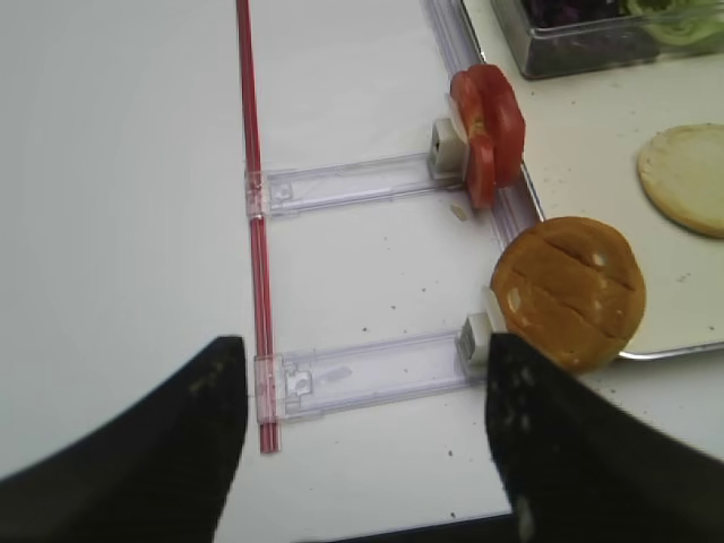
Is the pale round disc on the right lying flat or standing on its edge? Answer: It is lying flat.
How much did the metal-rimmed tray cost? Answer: Can't tell from the photo.
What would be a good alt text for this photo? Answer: A robot gripper's view of a white table with clear plastic strips, a long red strip, and food-like items on and beside a metal-rimmed tray.
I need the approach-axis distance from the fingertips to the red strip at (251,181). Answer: 289 millimetres or so.
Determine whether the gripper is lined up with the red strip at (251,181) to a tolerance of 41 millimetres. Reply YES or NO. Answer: NO.
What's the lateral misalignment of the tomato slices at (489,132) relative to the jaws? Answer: That's 79 millimetres right.
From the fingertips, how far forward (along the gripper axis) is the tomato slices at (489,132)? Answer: 239 millimetres forward.
